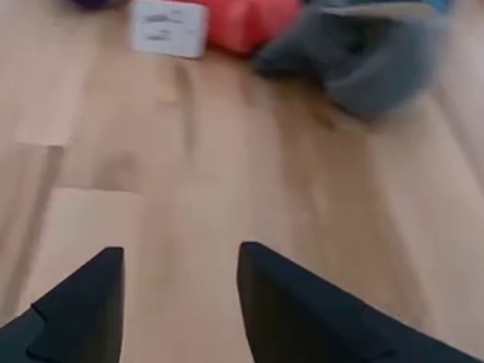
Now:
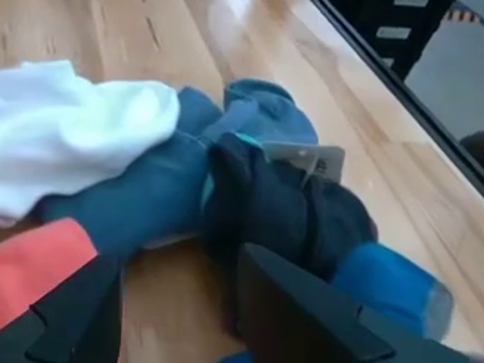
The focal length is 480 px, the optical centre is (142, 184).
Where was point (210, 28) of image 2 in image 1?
hidden
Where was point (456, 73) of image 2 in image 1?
out of view
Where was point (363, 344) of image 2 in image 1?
on the gripper
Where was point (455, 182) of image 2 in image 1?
out of view
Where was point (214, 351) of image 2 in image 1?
out of view
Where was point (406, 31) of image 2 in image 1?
out of view
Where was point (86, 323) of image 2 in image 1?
on the gripper
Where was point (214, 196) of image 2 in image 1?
moved
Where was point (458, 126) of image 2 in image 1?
out of view
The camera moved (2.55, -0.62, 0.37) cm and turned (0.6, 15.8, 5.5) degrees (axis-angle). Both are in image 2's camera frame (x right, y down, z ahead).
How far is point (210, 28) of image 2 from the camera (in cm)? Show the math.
Match in image 1: hidden, so can't triangulate
Depth ≈ 41.4 cm
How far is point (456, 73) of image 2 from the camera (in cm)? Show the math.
Match in image 1: out of view, so can't triangulate
Depth ≈ 203.5 cm
